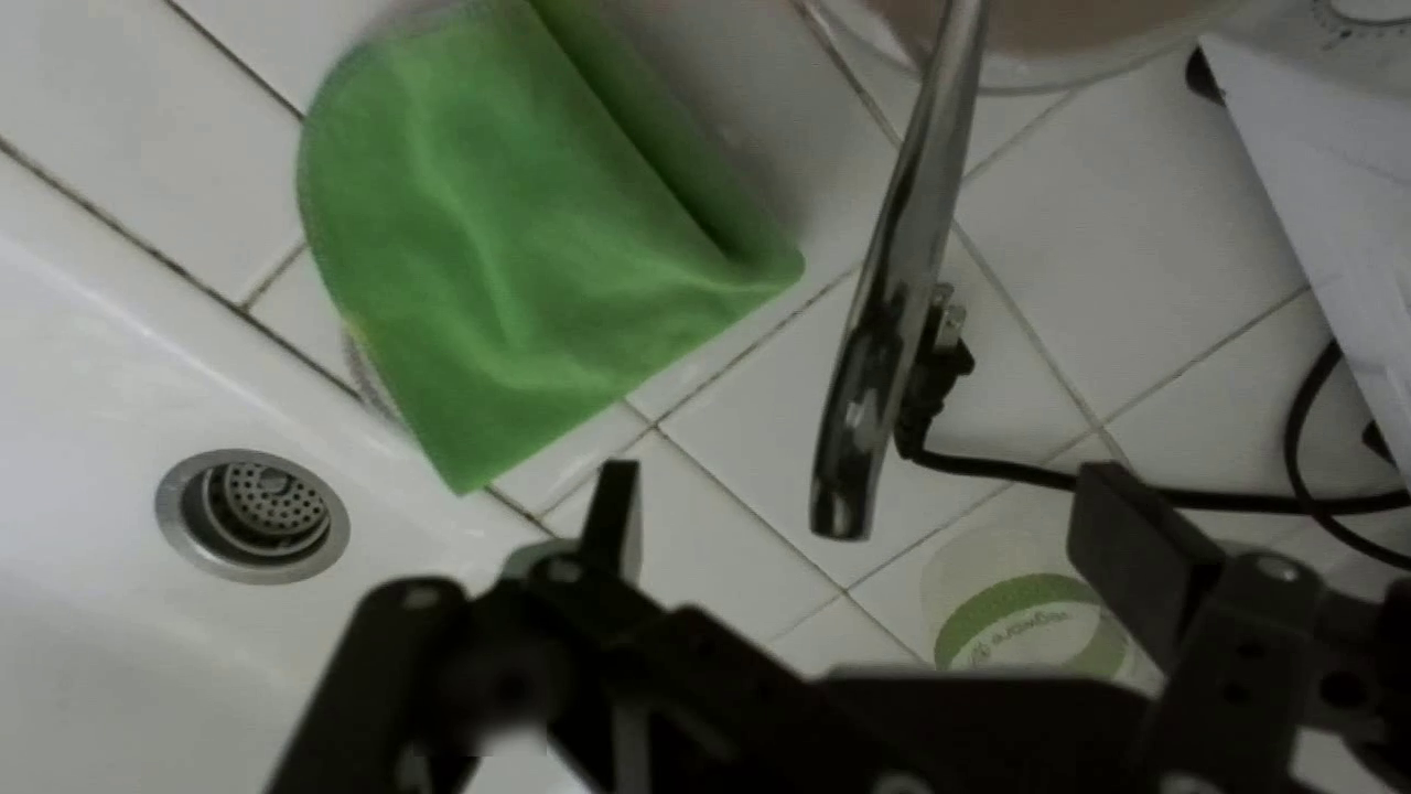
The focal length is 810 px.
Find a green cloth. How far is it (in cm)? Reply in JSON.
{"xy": [529, 243], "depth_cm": 20.2}
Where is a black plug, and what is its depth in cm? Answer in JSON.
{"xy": [932, 379], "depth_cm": 24.3}
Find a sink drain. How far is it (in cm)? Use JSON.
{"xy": [259, 516], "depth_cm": 50.8}
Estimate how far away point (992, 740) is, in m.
0.086
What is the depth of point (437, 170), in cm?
20.0
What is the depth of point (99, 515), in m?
0.485
